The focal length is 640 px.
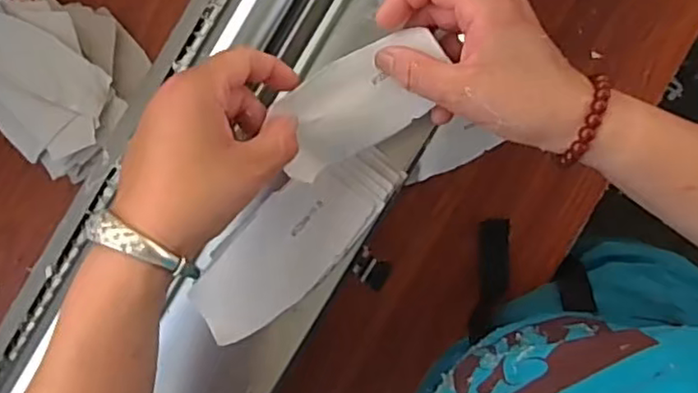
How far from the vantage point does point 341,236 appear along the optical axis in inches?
16.15

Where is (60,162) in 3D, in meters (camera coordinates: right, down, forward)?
(-0.264, -0.031, 0.588)

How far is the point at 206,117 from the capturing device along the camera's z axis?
0.30 m

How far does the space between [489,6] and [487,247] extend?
1.043 ft

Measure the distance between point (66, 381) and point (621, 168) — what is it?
0.29 meters

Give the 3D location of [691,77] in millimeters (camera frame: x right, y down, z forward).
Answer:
(664, -231, 1241)

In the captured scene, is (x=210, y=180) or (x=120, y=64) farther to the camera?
(x=120, y=64)

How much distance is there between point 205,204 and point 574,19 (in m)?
0.43

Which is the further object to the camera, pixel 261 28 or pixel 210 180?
pixel 261 28

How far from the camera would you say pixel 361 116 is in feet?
1.23

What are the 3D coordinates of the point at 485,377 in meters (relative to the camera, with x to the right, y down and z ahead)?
(0.075, 0.099, 0.357)

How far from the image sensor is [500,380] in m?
0.35

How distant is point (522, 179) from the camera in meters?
0.59

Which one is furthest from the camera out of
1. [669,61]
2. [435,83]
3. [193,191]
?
[669,61]

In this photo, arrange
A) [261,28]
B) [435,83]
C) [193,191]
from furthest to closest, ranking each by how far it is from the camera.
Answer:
[261,28] → [435,83] → [193,191]

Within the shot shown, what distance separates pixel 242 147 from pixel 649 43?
43.5 centimetres

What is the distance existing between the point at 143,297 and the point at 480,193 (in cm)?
38.3

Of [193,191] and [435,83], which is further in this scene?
[435,83]

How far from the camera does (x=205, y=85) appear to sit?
12.15 inches

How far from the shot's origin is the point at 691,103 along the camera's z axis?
1.25 m

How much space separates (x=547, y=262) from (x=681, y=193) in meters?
0.26

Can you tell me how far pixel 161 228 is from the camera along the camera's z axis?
29.1cm

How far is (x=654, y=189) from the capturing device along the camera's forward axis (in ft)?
1.14
